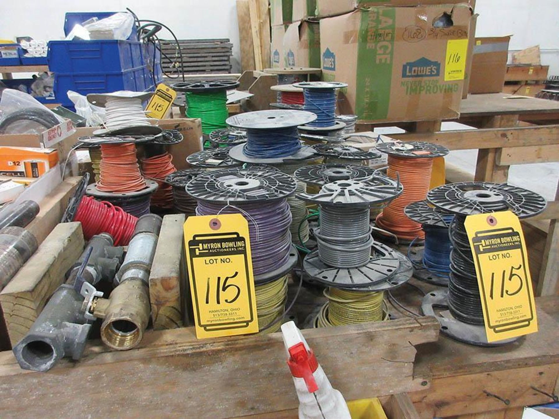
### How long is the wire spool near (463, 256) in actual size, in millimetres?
221 millimetres.

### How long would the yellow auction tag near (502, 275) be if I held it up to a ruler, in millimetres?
161 millimetres.

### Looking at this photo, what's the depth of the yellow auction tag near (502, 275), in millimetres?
741 millimetres.

